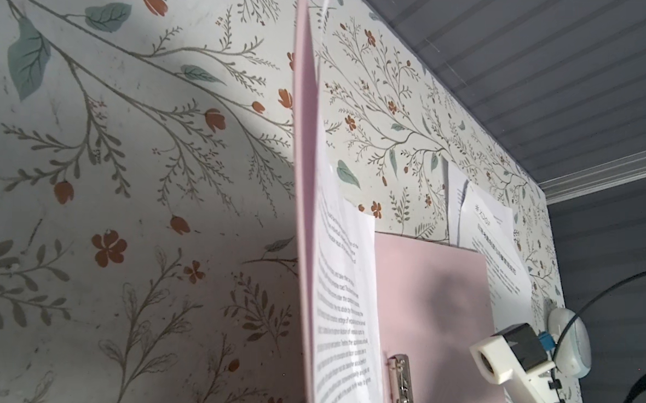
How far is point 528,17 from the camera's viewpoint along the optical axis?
0.517 m

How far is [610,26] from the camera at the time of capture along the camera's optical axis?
52.6 cm

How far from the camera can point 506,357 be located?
287 mm

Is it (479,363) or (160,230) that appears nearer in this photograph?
(160,230)

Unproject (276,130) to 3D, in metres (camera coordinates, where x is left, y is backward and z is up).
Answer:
(0.036, -0.287, 0.048)

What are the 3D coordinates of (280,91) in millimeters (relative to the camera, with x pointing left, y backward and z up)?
(35, -302, 79)

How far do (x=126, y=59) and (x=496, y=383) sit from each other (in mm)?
331

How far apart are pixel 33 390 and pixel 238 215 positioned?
133 millimetres

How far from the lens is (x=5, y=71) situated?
170mm

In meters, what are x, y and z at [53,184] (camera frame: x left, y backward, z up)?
(0.126, -0.169, 0.007)

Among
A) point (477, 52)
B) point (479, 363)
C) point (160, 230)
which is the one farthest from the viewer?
point (477, 52)

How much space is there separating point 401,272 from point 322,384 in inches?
10.57

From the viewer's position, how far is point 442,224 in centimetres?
44.3

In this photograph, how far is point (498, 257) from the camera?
1.768 feet

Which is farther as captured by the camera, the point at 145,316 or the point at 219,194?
the point at 219,194

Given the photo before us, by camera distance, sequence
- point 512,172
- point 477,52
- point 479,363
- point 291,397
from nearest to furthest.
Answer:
point 291,397 < point 479,363 < point 477,52 < point 512,172

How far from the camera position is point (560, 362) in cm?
58.8

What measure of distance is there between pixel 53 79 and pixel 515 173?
2.372ft

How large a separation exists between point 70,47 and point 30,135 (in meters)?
0.052

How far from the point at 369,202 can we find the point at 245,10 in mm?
179

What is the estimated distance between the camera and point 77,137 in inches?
7.21

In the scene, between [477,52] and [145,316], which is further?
[477,52]

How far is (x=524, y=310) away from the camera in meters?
0.558
